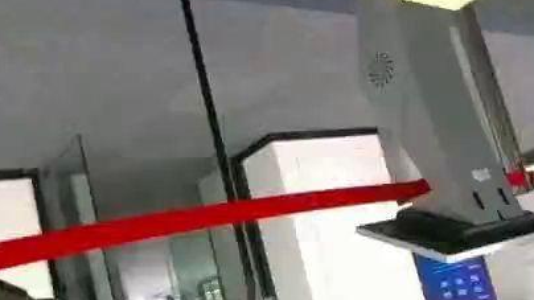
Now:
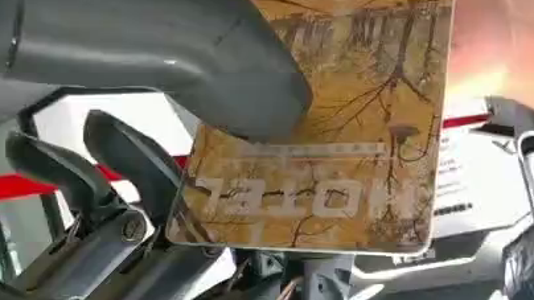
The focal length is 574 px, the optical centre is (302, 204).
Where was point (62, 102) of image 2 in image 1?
[269, 148]
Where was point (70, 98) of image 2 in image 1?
[277, 145]
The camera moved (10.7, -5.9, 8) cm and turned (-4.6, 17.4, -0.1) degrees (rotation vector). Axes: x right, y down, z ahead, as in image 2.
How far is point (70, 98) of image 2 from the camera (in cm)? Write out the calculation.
Match in image 1: (277, 145)
Lens distortion: small
With the camera's turn undone = (277, 145) rotated by (4.6, -17.4, 0.1) degrees = (93, 92)
Shift in x = 93 - 70 = 23 px
Pixels from centre = 93 - 302 = -209 px
Depth = (focal length * move right - pixels from centre * move ahead) / shift = (574 * 10.7 - (-209) * 8) / 23 = (6141.8 - (-1672)) / 23 = 7813.8 / 23 = 339.7 cm
